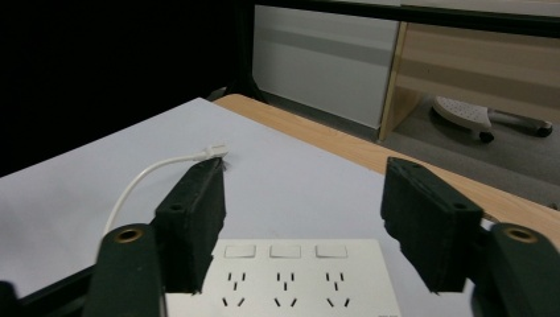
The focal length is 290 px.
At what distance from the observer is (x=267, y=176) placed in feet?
1.336

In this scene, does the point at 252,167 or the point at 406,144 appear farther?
the point at 406,144

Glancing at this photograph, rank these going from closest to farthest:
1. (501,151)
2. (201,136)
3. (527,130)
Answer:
(201,136)
(501,151)
(527,130)

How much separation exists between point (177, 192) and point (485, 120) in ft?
6.201

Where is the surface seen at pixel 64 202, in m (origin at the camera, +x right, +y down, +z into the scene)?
(-0.283, 0.058, 0.374)

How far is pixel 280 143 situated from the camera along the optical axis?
0.473 meters

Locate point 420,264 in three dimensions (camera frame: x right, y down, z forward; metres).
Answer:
(0.039, 0.029, 0.079)

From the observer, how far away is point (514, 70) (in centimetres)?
111.7

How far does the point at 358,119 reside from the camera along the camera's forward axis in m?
1.625

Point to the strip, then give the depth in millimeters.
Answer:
(284, 274), 257 millimeters

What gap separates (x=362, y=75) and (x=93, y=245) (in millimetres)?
1430

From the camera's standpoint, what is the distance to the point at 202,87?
139.8cm

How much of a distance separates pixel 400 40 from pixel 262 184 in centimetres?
121.0

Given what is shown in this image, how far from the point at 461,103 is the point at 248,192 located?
5.833ft

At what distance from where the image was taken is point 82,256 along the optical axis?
0.305 m

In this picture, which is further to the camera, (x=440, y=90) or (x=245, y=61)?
(x=245, y=61)

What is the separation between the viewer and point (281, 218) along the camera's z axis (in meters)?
0.343

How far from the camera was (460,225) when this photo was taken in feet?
0.219
